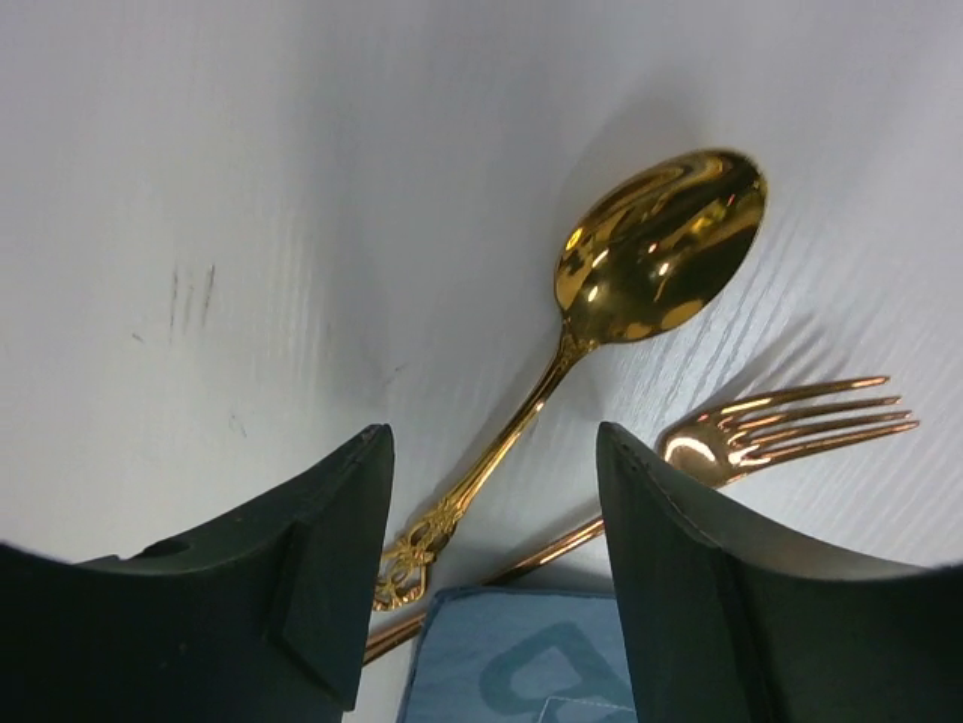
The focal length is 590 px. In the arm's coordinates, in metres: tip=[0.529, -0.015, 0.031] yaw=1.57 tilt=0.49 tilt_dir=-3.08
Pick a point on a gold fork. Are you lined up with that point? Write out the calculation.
Gold fork: pixel (719, 443)
Where the gripper would land: (494, 419)
Offset right in the picture ~ 0.060 m
Offset up in the picture ~ -0.005 m
Picture right, in the arm's axes = (cos(yaw), sin(yaw)) = (cos(1.57), sin(1.57)) = (0.001, 1.000)
Picture up, in the arm's axes = (-sin(yaw), cos(yaw)) = (-1.000, 0.001)
Move = offset right * picture right + offset up * picture up = 0.060 * (0.001, 1.000) + (-0.005) * (-1.000, 0.001) = (0.005, 0.060) m
Target = tip + move = (0.529, -0.015) + (0.005, 0.060) = (0.534, 0.045) m
Length of the move = sqrt(0.005**2 + 0.060**2) = 0.060 m
Lined up (within 0.02 m)? 0.060 >= 0.02, so no
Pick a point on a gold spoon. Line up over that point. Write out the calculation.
Gold spoon: pixel (667, 240)
Where the gripper would land: (494, 419)
Offset right in the picture ~ 0.037 m
Offset up in the picture ~ 0.051 m
Picture right, in the arm's axes = (cos(yaw), sin(yaw)) = (cos(1.57), sin(1.57)) = (0.001, 1.000)
Picture up, in the arm's axes = (-sin(yaw), cos(yaw)) = (-1.000, 0.001)
Move = offset right * picture right + offset up * picture up = 0.037 * (0.001, 1.000) + 0.051 * (-1.000, 0.001) = (-0.051, 0.037) m
Target = tip + move = (0.529, -0.015) + (-0.051, 0.037) = (0.478, 0.022) m
Length of the move = sqrt((-0.051)**2 + 0.037**2) = 0.063 m
Lined up before moving (within 0.02 m)? 0.063 >= 0.02, so no
